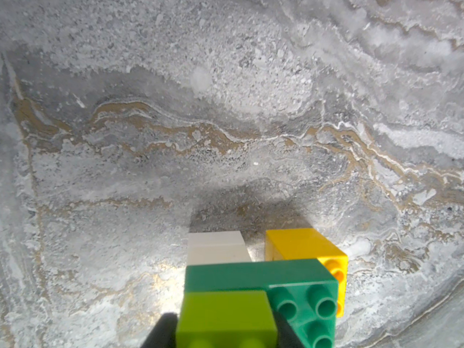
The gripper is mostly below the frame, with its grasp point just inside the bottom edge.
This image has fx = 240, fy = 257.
Pointing the fingers straight at the lime brick at (226, 327) calls for a shift of 1 millimeter right and 24 millimeters up.
